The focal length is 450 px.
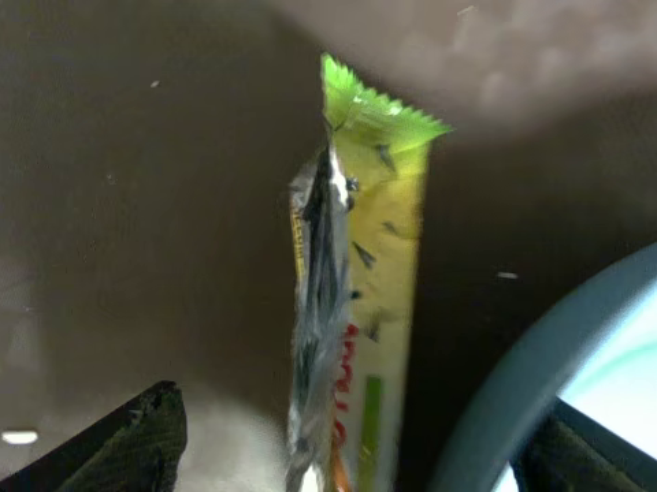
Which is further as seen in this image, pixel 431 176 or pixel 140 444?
pixel 431 176

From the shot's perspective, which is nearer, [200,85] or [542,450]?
[542,450]

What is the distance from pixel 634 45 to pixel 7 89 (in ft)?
0.547

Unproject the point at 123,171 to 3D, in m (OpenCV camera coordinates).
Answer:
(-0.051, -0.018, 0.111)

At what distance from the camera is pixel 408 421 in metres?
0.122

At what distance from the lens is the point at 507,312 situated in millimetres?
124

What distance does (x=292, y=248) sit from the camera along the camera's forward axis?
0.382 ft

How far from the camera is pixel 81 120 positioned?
4.30 inches

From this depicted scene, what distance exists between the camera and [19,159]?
0.108 metres

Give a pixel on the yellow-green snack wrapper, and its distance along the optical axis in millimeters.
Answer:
(377, 274), 117 millimeters

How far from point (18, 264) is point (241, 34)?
0.079m

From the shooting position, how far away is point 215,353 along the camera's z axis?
4.54 inches

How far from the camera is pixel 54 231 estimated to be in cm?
11.0

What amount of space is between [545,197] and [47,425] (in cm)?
14.5

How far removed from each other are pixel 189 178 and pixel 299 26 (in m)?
0.048

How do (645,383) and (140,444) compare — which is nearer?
(140,444)

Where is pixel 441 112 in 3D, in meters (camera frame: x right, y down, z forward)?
(0.031, -0.036, 0.119)

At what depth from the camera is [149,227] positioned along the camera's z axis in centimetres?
11.2
